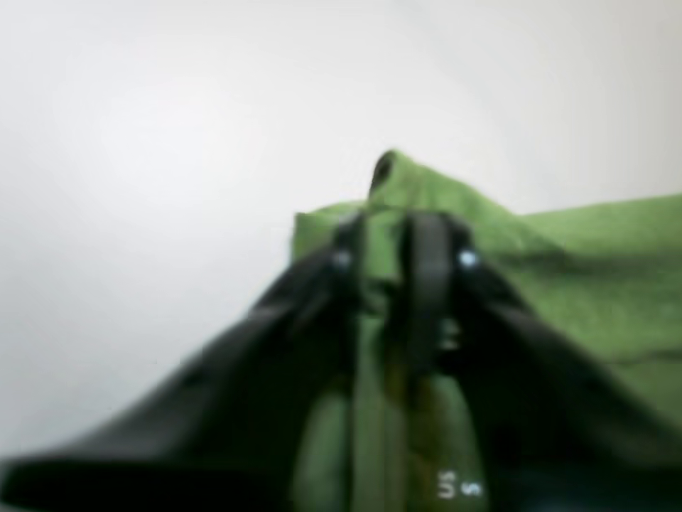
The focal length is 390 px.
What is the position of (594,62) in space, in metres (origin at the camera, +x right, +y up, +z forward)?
(0.163, 0.125, 0.229)

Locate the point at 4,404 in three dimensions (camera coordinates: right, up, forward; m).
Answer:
(-0.089, -0.040, 0.113)

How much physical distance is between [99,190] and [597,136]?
25.5 centimetres

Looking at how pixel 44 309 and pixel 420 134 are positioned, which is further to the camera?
pixel 420 134

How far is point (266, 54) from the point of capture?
0.152 meters

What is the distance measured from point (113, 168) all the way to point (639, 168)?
0.289m

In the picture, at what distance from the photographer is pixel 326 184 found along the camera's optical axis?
0.153 metres

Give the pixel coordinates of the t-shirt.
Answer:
(641, 286)

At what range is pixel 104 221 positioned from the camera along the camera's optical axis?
0.416ft

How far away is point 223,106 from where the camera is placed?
0.471 ft

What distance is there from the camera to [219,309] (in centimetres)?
13.4

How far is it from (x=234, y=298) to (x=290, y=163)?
0.053 metres

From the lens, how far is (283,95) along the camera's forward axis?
15.2cm

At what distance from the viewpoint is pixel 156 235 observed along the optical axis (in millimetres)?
131

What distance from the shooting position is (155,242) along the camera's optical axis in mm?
131

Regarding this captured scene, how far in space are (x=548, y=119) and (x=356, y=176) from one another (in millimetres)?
129

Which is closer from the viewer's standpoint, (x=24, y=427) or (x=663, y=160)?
(x=24, y=427)
